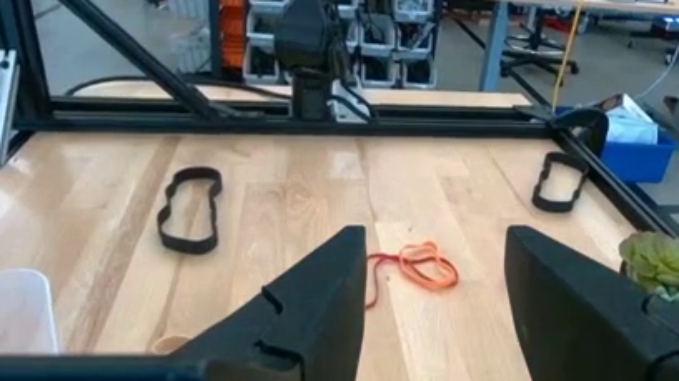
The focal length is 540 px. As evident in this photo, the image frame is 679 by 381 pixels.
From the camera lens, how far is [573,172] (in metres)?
0.69

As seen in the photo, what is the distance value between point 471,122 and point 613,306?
29.20 inches

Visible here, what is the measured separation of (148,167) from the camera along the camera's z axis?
0.66 metres

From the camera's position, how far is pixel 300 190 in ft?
2.06

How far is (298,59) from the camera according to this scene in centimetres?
70.6

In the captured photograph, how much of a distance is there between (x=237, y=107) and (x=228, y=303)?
0.38m

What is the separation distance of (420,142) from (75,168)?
43.4 centimetres

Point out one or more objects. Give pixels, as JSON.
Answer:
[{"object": "orange band", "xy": [413, 265]}]

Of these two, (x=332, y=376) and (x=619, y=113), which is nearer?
(x=332, y=376)

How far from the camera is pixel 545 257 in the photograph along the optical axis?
8.7 centimetres

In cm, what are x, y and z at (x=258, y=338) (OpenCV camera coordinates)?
(-0.9, 1.7, 6.4)

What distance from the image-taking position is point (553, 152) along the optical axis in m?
0.72

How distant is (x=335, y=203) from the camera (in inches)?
23.88

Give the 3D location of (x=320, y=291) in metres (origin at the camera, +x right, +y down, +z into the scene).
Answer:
(-0.002, 0.014, 0.076)

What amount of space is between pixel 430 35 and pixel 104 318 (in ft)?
6.71

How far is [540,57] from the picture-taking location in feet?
10.64

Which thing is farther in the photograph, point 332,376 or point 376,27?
point 376,27

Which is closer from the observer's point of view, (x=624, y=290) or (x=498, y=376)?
(x=624, y=290)
